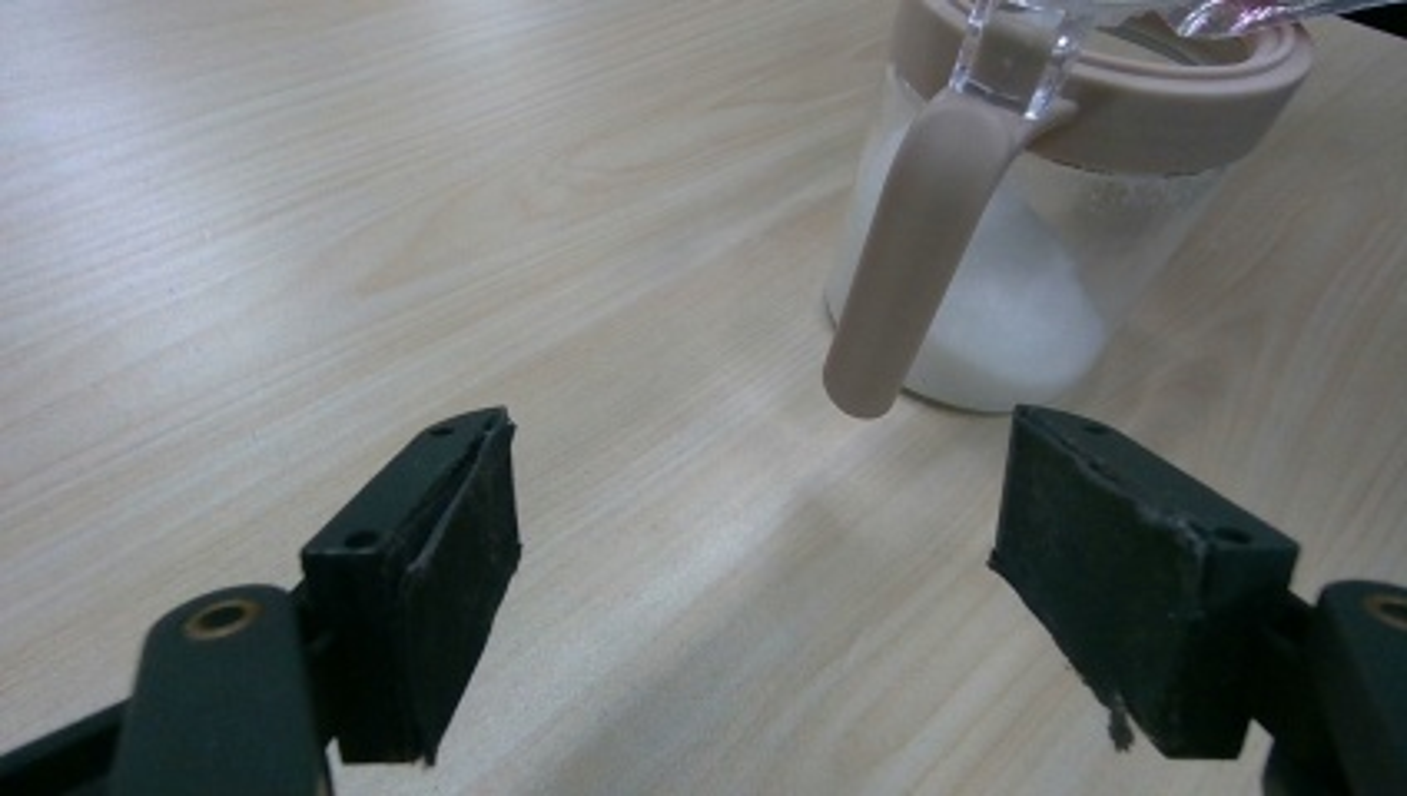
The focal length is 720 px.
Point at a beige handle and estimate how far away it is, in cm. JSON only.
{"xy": [963, 140], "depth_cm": 11.9}
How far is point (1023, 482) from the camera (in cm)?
9.4
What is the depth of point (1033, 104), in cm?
12.2
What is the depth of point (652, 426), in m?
0.19
